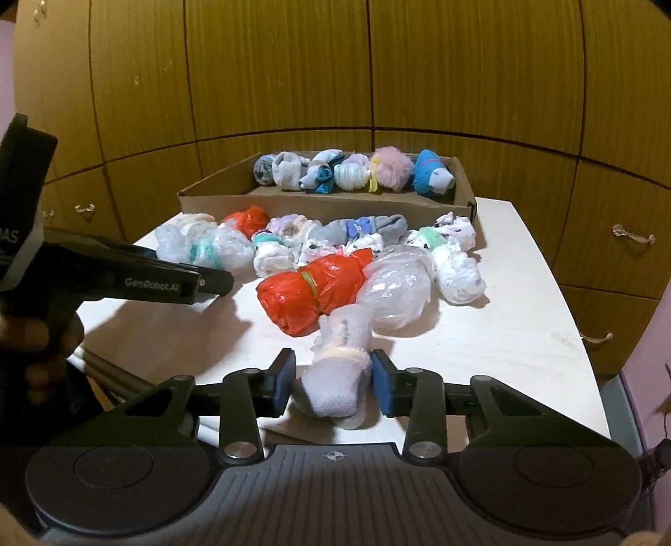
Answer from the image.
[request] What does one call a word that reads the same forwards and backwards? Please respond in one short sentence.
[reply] Such a word is called a palindrome.
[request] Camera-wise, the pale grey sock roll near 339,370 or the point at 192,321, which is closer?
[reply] The pale grey sock roll near 339,370.
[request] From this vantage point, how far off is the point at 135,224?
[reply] 0.642 meters.
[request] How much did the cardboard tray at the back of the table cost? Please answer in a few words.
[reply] The photo cannot tell.
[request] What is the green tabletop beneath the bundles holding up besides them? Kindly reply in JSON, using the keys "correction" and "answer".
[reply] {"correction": "The tabletop is white, not green.", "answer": "It also holds up a cardboard tray."}
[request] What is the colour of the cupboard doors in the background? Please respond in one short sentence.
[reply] The cupboard doors are brown.
